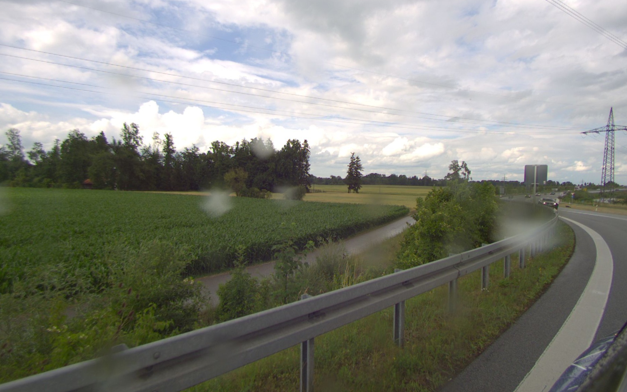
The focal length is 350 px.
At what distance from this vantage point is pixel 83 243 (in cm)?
2208

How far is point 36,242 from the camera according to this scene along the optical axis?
23.8 m

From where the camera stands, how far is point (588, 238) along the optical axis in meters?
12.1

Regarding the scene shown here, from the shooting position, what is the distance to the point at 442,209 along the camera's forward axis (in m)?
12.0

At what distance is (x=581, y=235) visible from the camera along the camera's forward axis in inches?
506

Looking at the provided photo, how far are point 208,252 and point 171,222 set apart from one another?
15.4 metres

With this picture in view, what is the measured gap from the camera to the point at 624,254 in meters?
8.92

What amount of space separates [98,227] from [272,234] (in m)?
16.0

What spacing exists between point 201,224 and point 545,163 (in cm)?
3072

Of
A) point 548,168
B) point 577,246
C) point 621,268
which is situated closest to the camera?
point 621,268

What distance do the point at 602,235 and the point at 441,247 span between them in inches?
262

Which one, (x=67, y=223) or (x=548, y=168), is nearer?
(x=548, y=168)

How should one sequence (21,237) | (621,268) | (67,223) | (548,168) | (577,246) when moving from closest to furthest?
(621,268) < (577,246) < (548,168) < (21,237) < (67,223)

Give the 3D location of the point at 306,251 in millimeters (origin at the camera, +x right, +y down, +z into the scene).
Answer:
(-584, 4359, 28483)

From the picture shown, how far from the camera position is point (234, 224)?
35.0 m

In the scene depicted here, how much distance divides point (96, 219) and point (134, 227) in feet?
24.8

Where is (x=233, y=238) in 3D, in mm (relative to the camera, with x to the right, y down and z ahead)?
(-5929, 3020, 25645)

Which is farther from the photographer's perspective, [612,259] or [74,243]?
[74,243]

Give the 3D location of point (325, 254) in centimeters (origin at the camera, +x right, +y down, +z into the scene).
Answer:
(69, 320, 2002)

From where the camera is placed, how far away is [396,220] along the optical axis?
172 feet

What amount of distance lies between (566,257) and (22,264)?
20897 millimetres

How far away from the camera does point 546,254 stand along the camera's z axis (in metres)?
8.97

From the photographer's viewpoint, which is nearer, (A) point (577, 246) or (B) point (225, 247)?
(A) point (577, 246)
